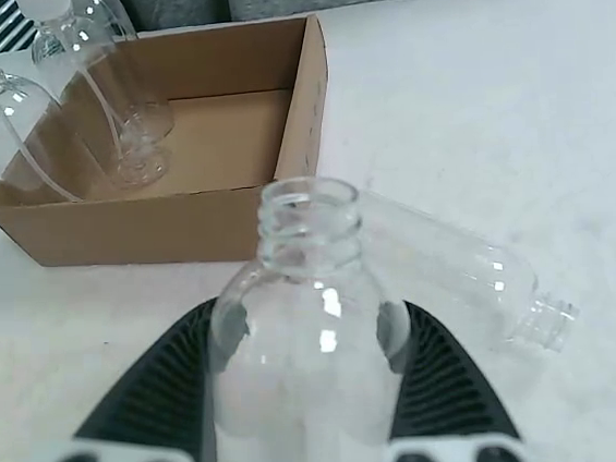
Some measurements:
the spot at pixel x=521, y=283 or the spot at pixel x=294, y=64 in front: The spot at pixel x=521, y=283
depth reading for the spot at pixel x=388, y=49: 36.1 centimetres
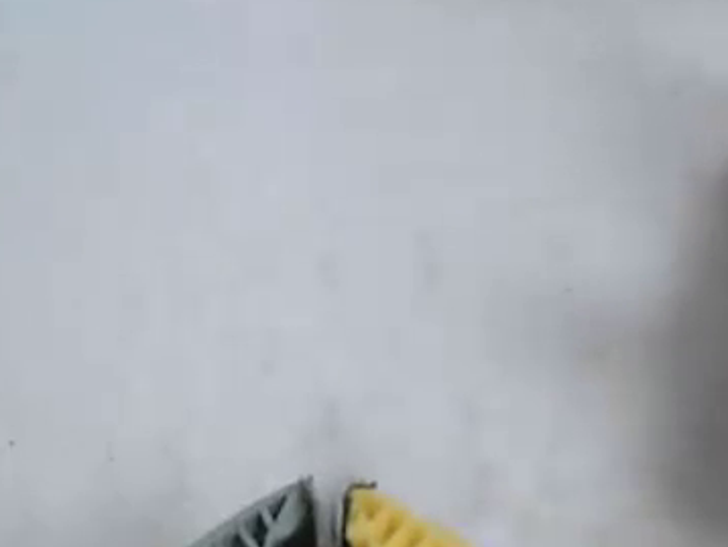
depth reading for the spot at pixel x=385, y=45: 37.0 centimetres
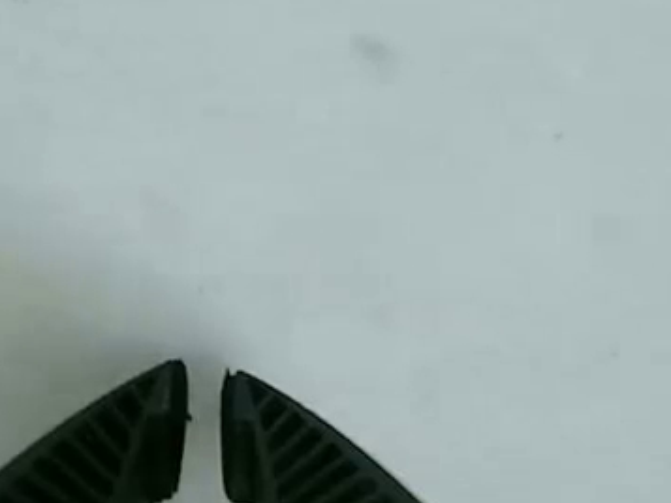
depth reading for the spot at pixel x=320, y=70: 12.0 centimetres
